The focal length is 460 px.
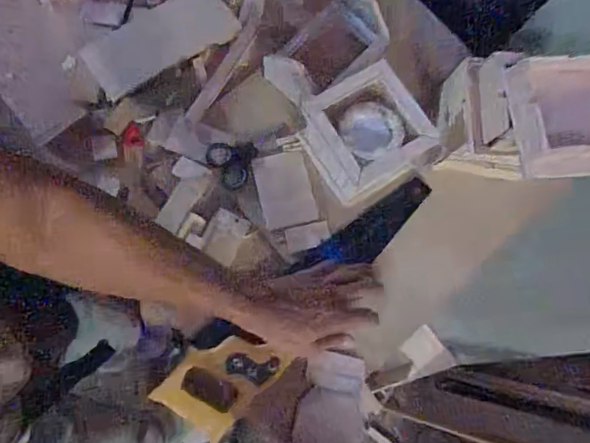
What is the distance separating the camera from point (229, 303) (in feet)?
1.79

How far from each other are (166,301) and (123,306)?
47 millimetres

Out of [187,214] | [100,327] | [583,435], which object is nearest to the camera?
[100,327]

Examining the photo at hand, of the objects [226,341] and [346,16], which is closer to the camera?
[226,341]

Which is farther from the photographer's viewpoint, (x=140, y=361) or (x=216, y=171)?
(x=216, y=171)

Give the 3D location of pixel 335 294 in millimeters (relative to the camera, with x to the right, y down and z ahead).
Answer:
(47, 87, 555)

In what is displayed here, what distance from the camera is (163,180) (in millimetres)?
571

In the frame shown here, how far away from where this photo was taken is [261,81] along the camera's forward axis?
0.60 metres

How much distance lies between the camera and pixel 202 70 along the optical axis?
23.65 inches

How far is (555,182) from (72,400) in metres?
0.61

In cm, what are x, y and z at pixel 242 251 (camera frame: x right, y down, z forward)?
(-6.5, 3.7, 56.4)

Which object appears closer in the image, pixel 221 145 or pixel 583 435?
pixel 221 145

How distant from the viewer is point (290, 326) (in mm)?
547

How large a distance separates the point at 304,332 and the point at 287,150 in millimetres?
224

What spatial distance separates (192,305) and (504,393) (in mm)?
836

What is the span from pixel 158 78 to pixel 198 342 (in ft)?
1.12

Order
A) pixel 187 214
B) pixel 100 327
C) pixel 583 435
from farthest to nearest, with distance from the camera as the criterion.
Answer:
pixel 583 435 → pixel 187 214 → pixel 100 327

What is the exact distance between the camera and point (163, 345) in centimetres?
52.5

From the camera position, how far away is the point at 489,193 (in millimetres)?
608

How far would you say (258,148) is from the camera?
1.926 ft

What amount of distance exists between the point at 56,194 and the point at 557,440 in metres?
1.04

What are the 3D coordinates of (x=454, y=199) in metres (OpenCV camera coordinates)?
(0.210, -0.030, 0.625)

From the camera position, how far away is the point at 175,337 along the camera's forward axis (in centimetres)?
53.0
